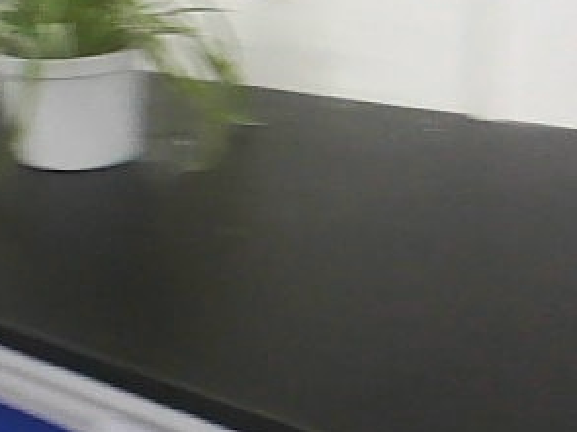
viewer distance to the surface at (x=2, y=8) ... 1.02 m.
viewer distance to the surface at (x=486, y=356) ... 0.66 m.
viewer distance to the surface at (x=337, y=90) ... 1.36 m.
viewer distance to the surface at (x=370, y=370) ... 0.65 m.
